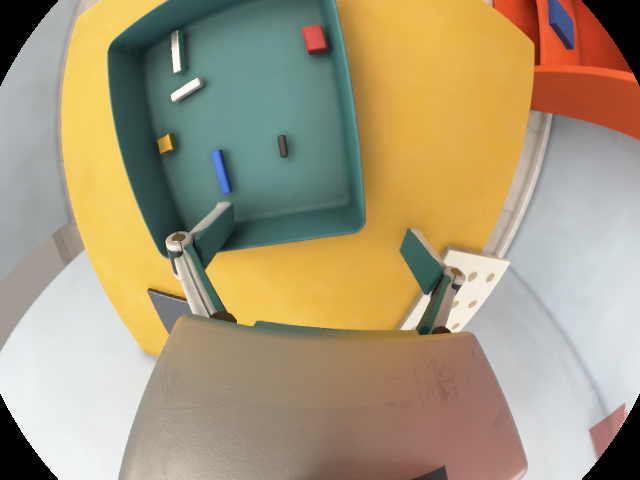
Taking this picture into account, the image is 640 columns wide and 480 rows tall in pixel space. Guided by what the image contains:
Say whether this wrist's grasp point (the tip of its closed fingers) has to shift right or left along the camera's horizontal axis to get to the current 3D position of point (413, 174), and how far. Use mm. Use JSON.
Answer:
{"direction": "right", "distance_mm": 80}

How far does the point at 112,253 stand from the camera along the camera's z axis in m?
0.207

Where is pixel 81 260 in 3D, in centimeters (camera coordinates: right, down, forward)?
(-103.6, 8.9, 50.4)

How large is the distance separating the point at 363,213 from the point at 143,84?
0.736ft

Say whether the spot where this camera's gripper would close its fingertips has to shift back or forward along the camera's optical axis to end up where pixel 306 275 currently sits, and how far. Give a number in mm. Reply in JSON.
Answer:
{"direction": "forward", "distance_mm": 50}

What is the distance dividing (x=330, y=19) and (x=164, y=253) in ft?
0.712

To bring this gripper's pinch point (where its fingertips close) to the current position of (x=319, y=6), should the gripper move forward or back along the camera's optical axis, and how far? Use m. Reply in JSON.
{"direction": "back", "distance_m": 0.080}

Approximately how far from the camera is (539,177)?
32.74 inches

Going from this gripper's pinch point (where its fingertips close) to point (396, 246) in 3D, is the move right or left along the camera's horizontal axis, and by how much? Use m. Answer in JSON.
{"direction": "right", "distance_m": 0.076}

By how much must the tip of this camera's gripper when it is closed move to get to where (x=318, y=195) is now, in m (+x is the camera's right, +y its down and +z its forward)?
(-0.003, -0.027, 0.004)

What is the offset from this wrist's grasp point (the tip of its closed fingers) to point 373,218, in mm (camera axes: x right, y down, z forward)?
(47, -9, 18)

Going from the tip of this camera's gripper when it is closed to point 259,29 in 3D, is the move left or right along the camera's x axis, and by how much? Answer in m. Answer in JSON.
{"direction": "left", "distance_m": 0.048}

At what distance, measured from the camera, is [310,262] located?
0.702ft

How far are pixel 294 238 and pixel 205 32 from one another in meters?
0.191

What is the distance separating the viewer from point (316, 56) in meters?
0.118

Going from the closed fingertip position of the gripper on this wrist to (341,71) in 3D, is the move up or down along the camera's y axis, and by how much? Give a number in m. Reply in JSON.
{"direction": "up", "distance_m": 0.092}

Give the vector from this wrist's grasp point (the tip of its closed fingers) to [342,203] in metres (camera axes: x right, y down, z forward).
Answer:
(0.018, -0.021, 0.006)

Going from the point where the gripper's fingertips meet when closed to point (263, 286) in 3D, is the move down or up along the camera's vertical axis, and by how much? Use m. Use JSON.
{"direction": "down", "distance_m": 0.062}

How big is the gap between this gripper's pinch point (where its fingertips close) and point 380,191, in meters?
0.060

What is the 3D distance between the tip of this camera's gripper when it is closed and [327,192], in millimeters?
30
